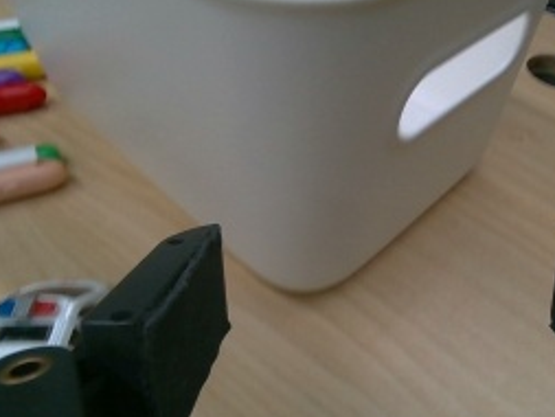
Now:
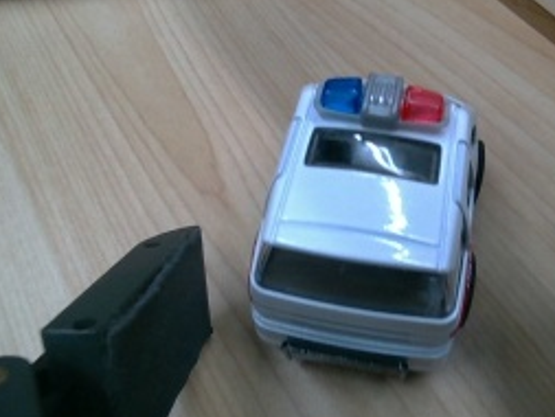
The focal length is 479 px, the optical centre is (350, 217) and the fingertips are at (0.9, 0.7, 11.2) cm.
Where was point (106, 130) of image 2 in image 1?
out of view
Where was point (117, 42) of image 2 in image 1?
out of view
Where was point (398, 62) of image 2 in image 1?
[103, 255]
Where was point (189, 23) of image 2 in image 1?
out of view
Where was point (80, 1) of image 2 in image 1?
out of view
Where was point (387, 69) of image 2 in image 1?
[95, 261]
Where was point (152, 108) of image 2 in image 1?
out of view
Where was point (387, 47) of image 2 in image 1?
[97, 244]
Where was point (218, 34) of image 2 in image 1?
out of view
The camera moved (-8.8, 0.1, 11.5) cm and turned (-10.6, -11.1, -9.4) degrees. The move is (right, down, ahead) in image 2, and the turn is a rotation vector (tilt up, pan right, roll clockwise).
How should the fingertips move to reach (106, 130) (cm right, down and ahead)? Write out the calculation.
In image 1: out of view, so can't triangulate
Depth ≈ 12.7 cm
Right of the camera = (x − centre x) × depth ÷ focal length = (106 − 350) × 12.7 ÷ 479 = -6.5 cm
Down from the camera = (y − centre y) × depth ÷ focal length = (130 − 217) × 12.7 ÷ 479 = -2.3 cm
Offset = (right, down, depth) − fingertips = (-6.5, -2.3, 12.7) − (0.9, 0.7, 11.2) = (-7.4, -3.0, 1.5) cm
Would closing now pinch that exact spot? no
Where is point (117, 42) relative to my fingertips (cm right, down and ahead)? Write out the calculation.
In image 1: out of view, so can't triangulate
Depth ≈ 14.4 cm
Right of the camera = (x − centre x) × depth ÷ focal length = (117 − 350) × 14.4 ÷ 479 = -7.0 cm
Down from the camera = (y − centre y) × depth ÷ focal length = (42 − 217) × 14.4 ÷ 479 = -5.3 cm
Offset = (right, down, depth) − fingertips = (-7.0, -5.3, 14.4) − (0.9, 0.7, 11.2) = (-7.9, -6.0, 3.2) cm
Would closing now pinch that exact spot? no
